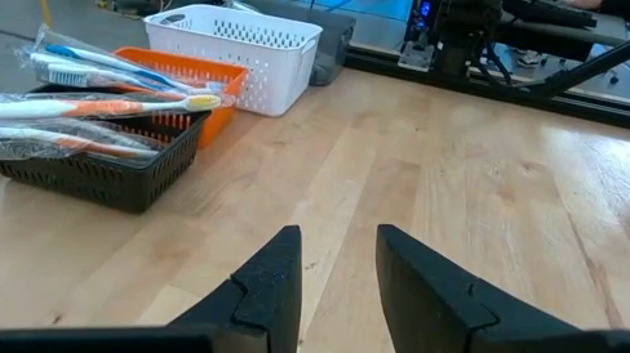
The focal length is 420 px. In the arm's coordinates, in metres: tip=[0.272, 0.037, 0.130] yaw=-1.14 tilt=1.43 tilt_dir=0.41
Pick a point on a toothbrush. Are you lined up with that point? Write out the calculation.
Toothbrush: pixel (43, 108)
Going straight down, the gripper lands: below the image
Error right in the image ≈ -0.193 m
Error up in the image ≈ 0.205 m
Image right, in the arm's axes = (cos(yaw), sin(yaw)) = (cos(-1.14), sin(-1.14)) = (0.418, -0.909)
Image up, in the arm's axes = (-sin(yaw), cos(yaw)) = (0.909, 0.418)
Move = error right × image right + error up × image up = -0.193 × (0.418, -0.909) + 0.205 × (0.909, 0.418) = (0.106, 0.261) m
Goal = tip + move = (0.272, 0.037) + (0.106, 0.261) = (0.378, 0.298) m
Distance to move = √(0.106² + 0.261²) = 0.282 m
Lined up (within 0.02 m)? 0.282 ≥ 0.02, so no
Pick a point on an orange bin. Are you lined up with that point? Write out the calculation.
Orange bin: pixel (181, 66)
Going straight down, the gripper lands: below the image
Error right in the image ≈ -0.137 m
Error up in the image ≈ 0.393 m
Image right, in the arm's axes = (cos(yaw), sin(yaw)) = (cos(-1.14), sin(-1.14)) = (0.418, -0.909)
Image up, in the arm's axes = (-sin(yaw), cos(yaw)) = (0.909, 0.418)
Move = error right × image right + error up × image up = -0.137 × (0.418, -0.909) + 0.393 × (0.909, 0.418) = (0.300, 0.289) m
Goal = tip + move = (0.272, 0.037) + (0.300, 0.289) = (0.572, 0.326) m
Distance to move = √(0.300² + 0.289²) = 0.417 m
Lined up (within 0.02 m)? 0.417 ≥ 0.02, so no
